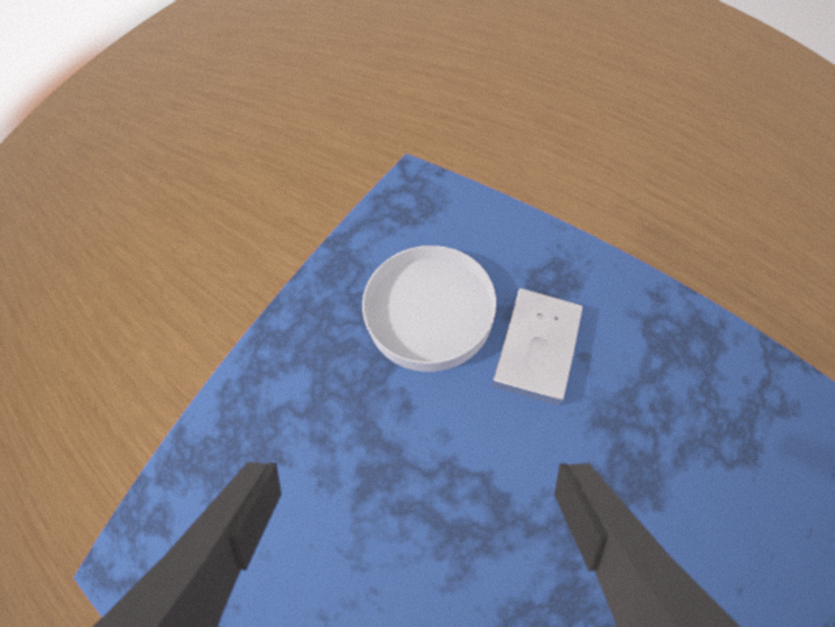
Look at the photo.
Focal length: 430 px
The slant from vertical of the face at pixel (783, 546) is 90°.
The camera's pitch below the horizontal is 62°.
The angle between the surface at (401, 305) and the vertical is 90°.
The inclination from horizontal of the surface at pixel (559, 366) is 0°.
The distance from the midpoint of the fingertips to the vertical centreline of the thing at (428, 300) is 18.5 cm.
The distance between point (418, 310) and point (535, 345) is 11.7 cm.
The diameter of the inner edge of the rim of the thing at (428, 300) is 12.1 cm.
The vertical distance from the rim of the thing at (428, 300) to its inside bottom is 2.0 cm.
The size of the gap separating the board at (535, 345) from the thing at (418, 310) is 1.6 cm.
